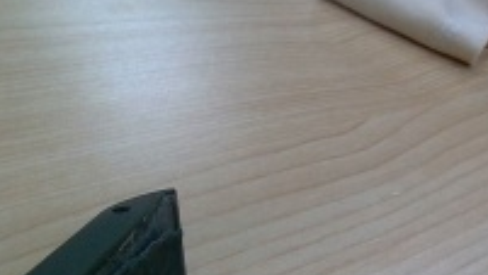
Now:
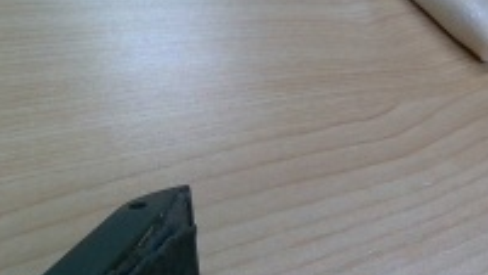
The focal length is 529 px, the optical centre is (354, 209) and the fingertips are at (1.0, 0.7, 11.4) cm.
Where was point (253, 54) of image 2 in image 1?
[228, 78]
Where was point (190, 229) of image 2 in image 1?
[175, 234]
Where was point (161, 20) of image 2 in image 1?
[139, 50]
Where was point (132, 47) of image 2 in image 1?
[112, 77]
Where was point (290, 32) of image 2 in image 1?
[262, 56]
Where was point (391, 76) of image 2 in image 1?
[360, 92]
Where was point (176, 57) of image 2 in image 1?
[154, 84]
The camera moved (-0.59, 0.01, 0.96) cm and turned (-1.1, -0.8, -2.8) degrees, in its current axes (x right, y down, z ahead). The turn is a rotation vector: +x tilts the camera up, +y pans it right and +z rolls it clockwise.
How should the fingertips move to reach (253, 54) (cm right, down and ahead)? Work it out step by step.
Same point in image 1: (228, 78)
Lens distortion: small
With the camera's turn undone = (228, 78) rotated by (1.1, 0.8, 2.8) degrees = (242, 62)
Shift in x = 242 - 253 = -11 px
Pixels from centre = 242 - 354 = -112 px
Depth = (focal length · move right - pixels from centre · move ahead) / shift = (529 · (-0.59) - (-112) · 0.96) / (-11) = (-312.11 - (-107.52)) / (-11) = -204.59 / (-11) = 18.6 cm
Right of the camera = (x - centre x) · depth / focal length = (253 - 354) · 18.6 / 529 = -3.6 cm
Down from the camera = (y - centre y) · depth / focal length = (54 - 209) · 18.6 / 529 = -5.4 cm
From the fingertips = (right, down, depth) - fingertips = (-3.6, -5.4, 18.6) - (1.0, 0.7, 11.4) = (-4.6, -6.1, 7.2) cm
Between the fingers? no
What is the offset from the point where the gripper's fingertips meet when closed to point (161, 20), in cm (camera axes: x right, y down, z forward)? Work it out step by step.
Same point in image 1: (139, 50)
Lens distortion: small
With the camera's turn undone = (139, 50) rotated by (1.1, 0.8, 2.8) degrees = (155, 30)
Shift in y = 30 - 20 = 10 px
Pixels from centre = 30 - 209 = -179 px
Depth = (focal length · move down - pixels from centre · move ahead) / shift = (529 · 0.01 - (-179) · 0.96) / 10 = (5.29 - (-171.84)) / 10 = 177.13 / 10 = 17.7 cm
Right of the camera = (x - centre x) · depth / focal length = (161 - 354) · 17.7 / 529 = -6.5 cm
Down from the camera = (y - centre y) · depth / focal length = (20 - 209) · 17.7 / 529 = -6.3 cm
From the fingertips = (right, down, depth) - fingertips = (-6.5, -6.3, 17.7) - (1.0, 0.7, 11.4) = (-7.5, -7.0, 6.3) cm
Between the fingers? no
